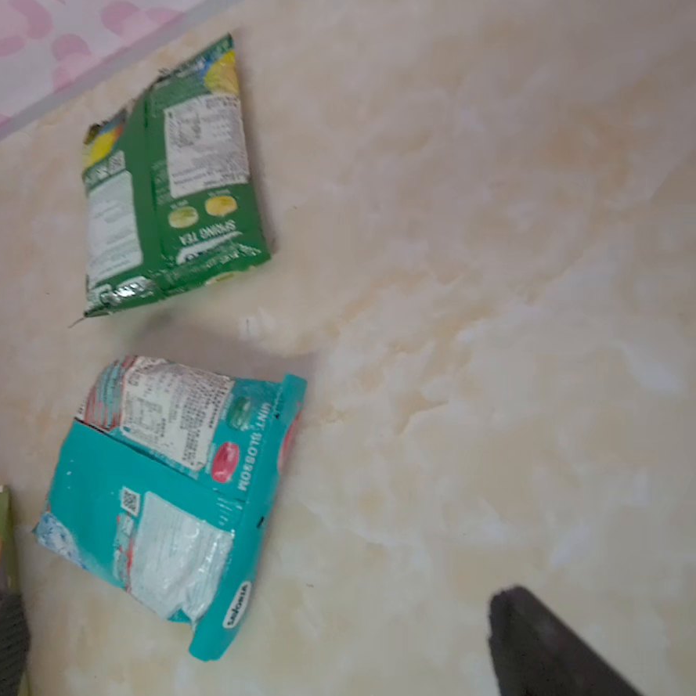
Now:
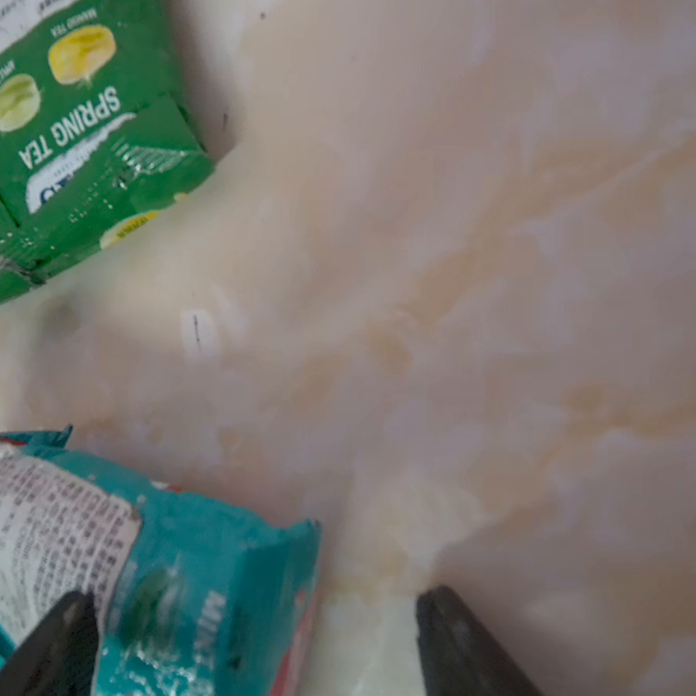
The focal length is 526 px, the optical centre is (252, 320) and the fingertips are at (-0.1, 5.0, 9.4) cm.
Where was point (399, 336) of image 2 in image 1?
[337, 325]
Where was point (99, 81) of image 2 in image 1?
[227, 217]
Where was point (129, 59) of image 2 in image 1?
[242, 212]
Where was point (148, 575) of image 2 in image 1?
[237, 399]
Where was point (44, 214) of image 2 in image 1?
[185, 265]
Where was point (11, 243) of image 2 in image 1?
[161, 275]
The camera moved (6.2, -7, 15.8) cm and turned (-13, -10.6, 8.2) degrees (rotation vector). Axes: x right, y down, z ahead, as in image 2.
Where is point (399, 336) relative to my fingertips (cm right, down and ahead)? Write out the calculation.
Match in image 1: (337, 325)
Lens distortion: small
With the camera's turn undone = (337, 325) rotated by (13, 10.6, -8.2) degrees = (436, 180)
Parallax in y = 180 - 336 = -156 px
Pixels from centre = 180 - 320 = -140 px
Depth = (focal length * move down - pixels from centre * move ahead) / parallax = (526 * (-7) - (-140) * 15.8) / (-156) = (-3682 - (-2212)) / (-156) = -1470 / (-156) = 9.4 cm
Right of the camera = (x - centre x) * depth / focal length = (399 - 252) * 9.4 / 526 = 2.6 cm
Down from the camera = (y - centre y) * depth / focal length = (336 - 320) * 9.4 / 526 = 0.3 cm
Offset = (right, down, depth) - fingertips = (2.6, 0.3, 9.4) - (-0.1, 5.0, 9.4) = (2.7, -4.7, 0.0) cm
Between the fingers? no
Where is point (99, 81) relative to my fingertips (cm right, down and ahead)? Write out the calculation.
Match in image 1: (227, 217)
Lens distortion: small
With the camera's turn undone = (227, 217) rotated by (13, 10.6, -8.2) degrees = (302, 82)
Parallax in x = 302 - 99 = 203 px
Pixels from centre = 302 - 252 = 50 px
Depth = (focal length * move right - pixels from centre * move ahead) / parallax = (526 * 6.2 - 50 * 15.8) / 203 = (3261.2 - 790) / 203 = 2471.2 / 203 = 12.2 cm
Right of the camera ~ -3.6 cm
Down from the camera ~ -5.2 cm
Offset = (right, down, depth) - fingertips = (-3.6, -5.2, 12.2) - (-0.1, 5.0, 9.4) = (-3.5, -10.2, 2.8) cm
Between the fingers? no
